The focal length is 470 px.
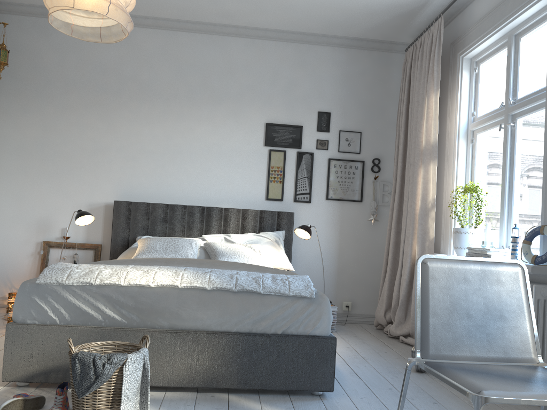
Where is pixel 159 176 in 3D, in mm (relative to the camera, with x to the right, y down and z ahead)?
(-1100, -359, 4567)

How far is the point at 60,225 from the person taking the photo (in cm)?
446

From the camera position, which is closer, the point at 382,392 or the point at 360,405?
the point at 360,405

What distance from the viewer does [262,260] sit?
386cm

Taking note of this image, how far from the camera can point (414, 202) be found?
3885mm

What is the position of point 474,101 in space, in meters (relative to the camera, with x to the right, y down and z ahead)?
(1.61, -0.90, 3.78)

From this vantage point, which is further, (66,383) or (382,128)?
(382,128)

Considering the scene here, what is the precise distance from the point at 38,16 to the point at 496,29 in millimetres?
4023

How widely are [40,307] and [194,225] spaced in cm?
216

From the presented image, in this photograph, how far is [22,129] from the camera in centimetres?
446

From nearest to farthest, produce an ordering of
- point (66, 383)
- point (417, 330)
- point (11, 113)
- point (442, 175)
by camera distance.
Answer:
point (417, 330) < point (66, 383) < point (442, 175) < point (11, 113)

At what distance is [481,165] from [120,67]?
337 cm

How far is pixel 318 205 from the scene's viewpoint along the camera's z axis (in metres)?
4.70

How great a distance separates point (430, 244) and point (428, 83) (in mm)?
1303

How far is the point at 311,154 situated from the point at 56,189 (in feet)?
8.06

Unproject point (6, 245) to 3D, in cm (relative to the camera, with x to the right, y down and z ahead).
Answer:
(-249, 30, 441)

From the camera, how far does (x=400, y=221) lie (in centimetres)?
429

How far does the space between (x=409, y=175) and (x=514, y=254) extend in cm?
144

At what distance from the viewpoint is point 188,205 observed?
14.5ft

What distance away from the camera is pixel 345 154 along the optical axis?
475 centimetres

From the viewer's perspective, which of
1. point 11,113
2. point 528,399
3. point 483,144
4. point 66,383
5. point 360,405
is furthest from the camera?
point 11,113

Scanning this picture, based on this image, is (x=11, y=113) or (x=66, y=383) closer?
(x=66, y=383)

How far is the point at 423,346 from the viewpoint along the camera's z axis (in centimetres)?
162
